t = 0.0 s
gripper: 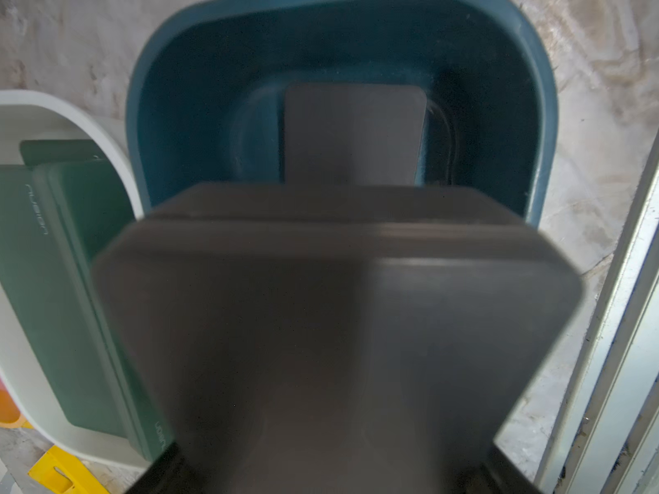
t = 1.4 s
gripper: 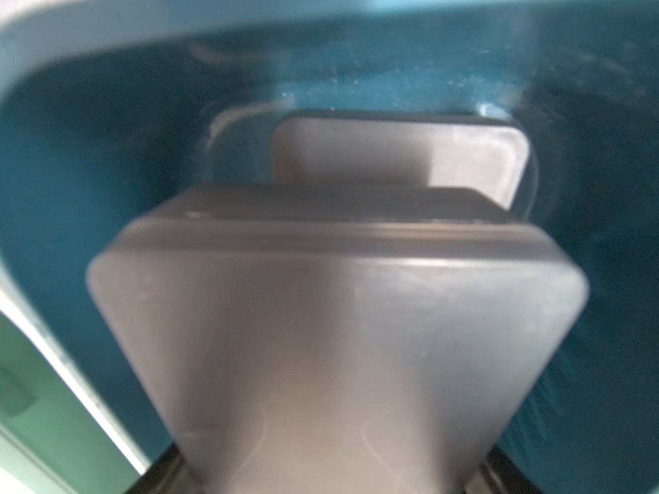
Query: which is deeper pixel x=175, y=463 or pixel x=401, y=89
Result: Pixel x=401, y=89.
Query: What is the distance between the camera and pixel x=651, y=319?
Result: 6.7 centimeters.
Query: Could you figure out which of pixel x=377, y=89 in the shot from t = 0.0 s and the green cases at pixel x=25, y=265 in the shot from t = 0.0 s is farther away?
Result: The green cases at pixel x=25, y=265 in the shot from t = 0.0 s.
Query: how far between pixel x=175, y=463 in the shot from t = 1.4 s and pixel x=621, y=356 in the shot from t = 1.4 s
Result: 11.8 centimeters.
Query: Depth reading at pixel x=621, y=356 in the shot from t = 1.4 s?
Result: 7.5 centimeters.
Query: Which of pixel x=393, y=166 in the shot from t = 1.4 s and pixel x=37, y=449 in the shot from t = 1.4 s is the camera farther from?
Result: Pixel x=37, y=449 in the shot from t = 1.4 s.
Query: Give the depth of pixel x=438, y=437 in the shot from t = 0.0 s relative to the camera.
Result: 5.6 centimeters.
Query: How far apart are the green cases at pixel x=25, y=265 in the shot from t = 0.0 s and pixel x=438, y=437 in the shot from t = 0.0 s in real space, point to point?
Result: 24.6 centimeters.
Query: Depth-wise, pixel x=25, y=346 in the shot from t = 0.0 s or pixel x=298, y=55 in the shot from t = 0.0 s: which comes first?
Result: Pixel x=298, y=55 in the shot from t = 0.0 s.
